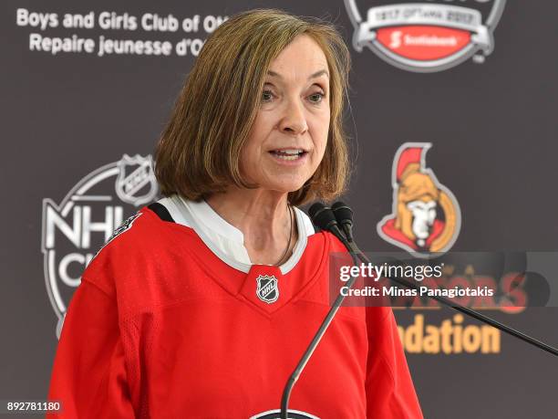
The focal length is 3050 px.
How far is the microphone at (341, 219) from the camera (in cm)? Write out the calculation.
Edge pixels: (337, 201), (353, 241)
True span across the view ≈ 4.6 cm
Span in pixels = √((353 - 337)² + (241 - 201)²) = 43 px
Distance = focal length × true span / span in pixels = 3050 × 4.6 / 43 = 326.3 cm
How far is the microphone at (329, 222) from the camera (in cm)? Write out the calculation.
Edge pixels: (321, 203), (341, 241)
True span across the view ≈ 4.6 cm
Span in pixels = √((341 - 321)² + (241 - 203)²) = 43 px
Distance = focal length × true span / span in pixels = 3050 × 4.6 / 43 = 326.3 cm
